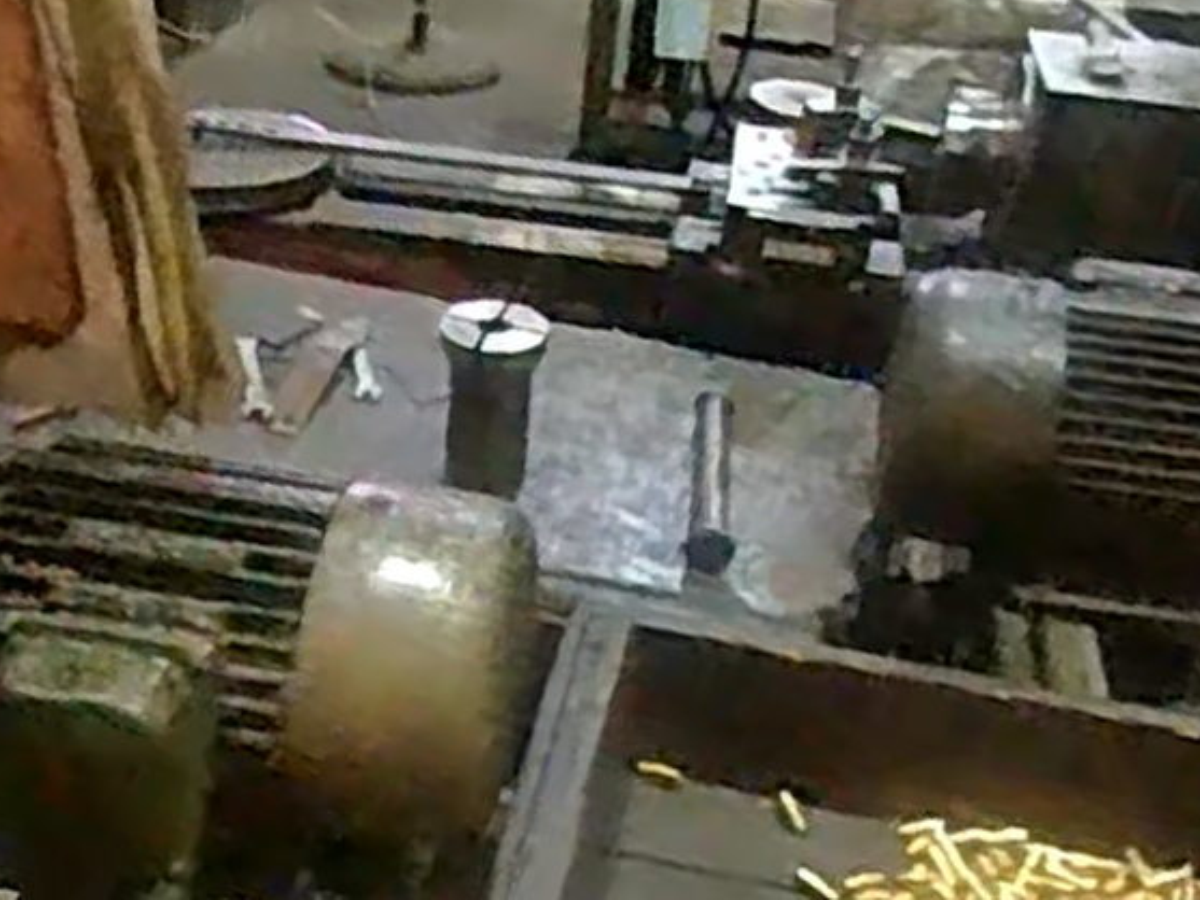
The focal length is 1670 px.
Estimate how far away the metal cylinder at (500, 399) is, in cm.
106.0
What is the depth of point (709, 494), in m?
1.07
